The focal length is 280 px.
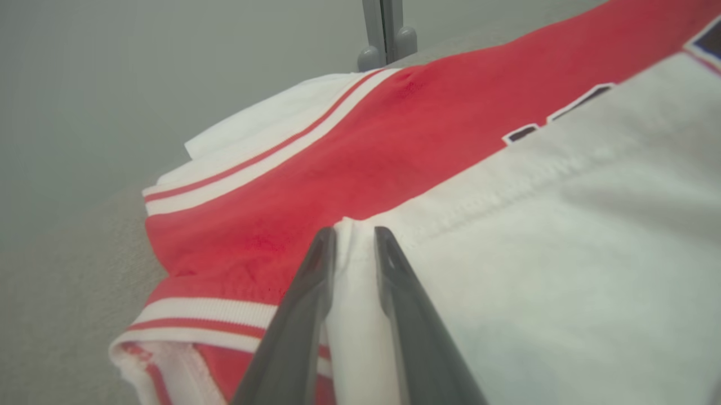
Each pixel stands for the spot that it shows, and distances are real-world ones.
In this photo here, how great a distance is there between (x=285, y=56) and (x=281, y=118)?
0.999 feet

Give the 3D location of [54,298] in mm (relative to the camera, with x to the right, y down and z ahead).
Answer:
(-159, 53, 137)

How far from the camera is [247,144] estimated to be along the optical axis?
0.144 metres

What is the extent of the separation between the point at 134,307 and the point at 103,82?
13.85 inches

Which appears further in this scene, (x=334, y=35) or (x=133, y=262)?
(x=334, y=35)

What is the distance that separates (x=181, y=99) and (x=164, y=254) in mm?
347

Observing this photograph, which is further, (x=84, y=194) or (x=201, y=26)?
(x=84, y=194)

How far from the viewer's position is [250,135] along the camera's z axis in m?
0.150

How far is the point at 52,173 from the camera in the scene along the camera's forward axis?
368mm

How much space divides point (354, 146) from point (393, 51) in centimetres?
43.6

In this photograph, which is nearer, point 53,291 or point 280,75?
point 53,291

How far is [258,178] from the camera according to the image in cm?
13.2

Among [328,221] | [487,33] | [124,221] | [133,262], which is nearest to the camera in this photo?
[328,221]

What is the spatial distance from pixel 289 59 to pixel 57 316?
0.387 meters

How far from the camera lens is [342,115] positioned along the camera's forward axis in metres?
0.142

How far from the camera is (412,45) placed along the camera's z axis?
1.607 feet

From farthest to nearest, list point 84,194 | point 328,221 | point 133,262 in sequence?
point 84,194 > point 133,262 > point 328,221

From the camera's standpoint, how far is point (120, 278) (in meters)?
0.134

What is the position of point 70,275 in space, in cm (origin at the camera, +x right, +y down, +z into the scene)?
(-15.8, 4.3, 14.5)

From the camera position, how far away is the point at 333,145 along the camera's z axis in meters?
0.132

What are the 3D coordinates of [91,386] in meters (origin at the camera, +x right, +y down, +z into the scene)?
(-0.105, 0.074, 0.102)

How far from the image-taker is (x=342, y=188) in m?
0.123

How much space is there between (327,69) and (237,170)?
1.202 feet
